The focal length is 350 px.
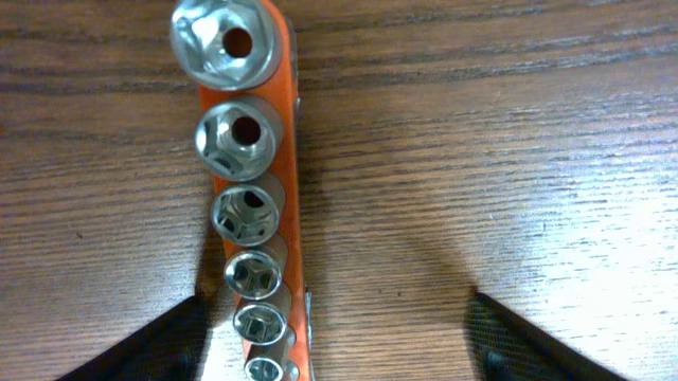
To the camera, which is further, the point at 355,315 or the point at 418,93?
the point at 355,315

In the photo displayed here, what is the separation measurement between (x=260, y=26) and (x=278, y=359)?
0.225ft

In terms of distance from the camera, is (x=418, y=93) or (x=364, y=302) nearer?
(x=418, y=93)

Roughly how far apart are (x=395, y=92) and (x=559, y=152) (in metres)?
0.042

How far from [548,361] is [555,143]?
0.048m

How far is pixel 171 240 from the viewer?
0.294ft

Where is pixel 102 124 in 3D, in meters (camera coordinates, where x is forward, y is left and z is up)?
(0.079, 0.055, 0.015)

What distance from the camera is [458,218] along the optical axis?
0.087 m

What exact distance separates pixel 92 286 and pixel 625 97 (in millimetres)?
142

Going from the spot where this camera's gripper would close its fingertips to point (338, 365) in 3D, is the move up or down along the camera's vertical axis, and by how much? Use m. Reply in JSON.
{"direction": "down", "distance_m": 0.020}

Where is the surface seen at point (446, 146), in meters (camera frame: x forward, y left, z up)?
(0.080, -0.025, 0.010)

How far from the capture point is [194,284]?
0.310ft

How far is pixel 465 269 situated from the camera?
0.092 m

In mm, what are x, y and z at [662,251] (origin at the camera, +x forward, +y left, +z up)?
(90, -85, -16)

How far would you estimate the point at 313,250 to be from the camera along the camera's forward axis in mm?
90

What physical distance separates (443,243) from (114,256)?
3.43 inches

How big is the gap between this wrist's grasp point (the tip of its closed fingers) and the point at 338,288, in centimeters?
0.7

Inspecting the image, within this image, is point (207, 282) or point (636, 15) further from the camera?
point (207, 282)

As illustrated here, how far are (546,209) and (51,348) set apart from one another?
14.7cm

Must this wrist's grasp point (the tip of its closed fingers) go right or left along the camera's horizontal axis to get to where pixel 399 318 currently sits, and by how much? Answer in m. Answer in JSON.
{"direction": "right", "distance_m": 0.018}

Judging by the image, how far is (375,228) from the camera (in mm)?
88

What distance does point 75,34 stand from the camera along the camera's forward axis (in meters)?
0.072

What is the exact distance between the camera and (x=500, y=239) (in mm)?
89

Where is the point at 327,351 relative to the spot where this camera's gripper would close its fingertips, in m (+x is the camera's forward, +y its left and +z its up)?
(0.007, 0.002, -0.014)

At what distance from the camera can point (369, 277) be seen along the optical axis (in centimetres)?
9.3
